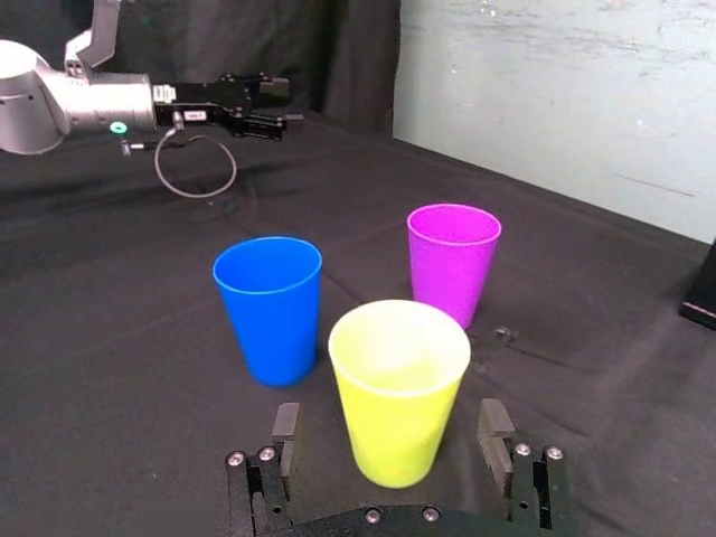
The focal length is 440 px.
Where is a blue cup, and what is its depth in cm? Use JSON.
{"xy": [270, 308], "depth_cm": 24.0}
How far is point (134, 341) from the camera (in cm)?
32.4
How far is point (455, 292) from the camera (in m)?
0.30
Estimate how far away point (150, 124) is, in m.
0.44
